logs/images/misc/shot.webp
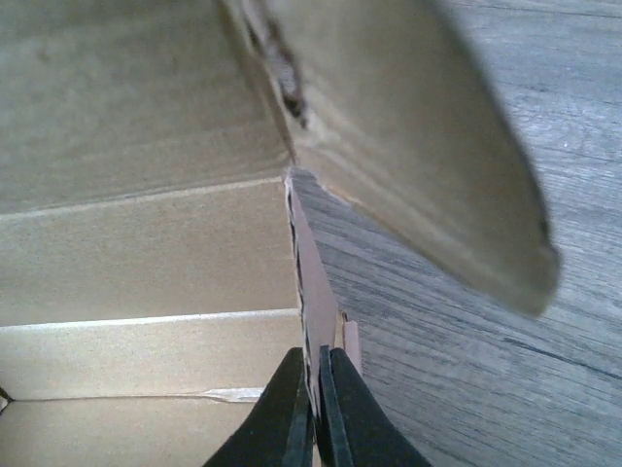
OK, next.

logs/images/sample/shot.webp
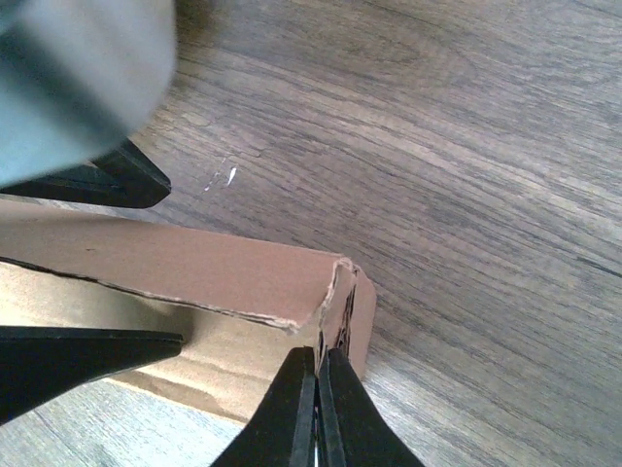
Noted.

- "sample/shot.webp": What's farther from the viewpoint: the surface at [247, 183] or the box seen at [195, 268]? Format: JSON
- {"answer": "surface at [247, 183]"}
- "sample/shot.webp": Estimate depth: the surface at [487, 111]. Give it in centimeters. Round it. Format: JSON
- {"answer_cm": 21}
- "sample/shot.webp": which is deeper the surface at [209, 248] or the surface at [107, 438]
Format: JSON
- {"answer": "surface at [107, 438]"}
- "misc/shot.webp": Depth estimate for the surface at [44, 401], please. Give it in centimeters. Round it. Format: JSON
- {"answer_cm": 19}
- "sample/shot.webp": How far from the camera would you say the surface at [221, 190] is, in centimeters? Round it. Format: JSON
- {"answer_cm": 23}
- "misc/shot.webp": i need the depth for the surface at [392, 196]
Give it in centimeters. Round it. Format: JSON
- {"answer_cm": 21}
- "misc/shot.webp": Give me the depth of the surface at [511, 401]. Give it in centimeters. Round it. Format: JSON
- {"answer_cm": 16}
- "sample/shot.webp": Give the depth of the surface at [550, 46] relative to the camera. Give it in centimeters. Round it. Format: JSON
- {"answer_cm": 21}
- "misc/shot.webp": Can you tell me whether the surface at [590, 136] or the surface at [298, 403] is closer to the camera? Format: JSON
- {"answer": "surface at [298, 403]"}
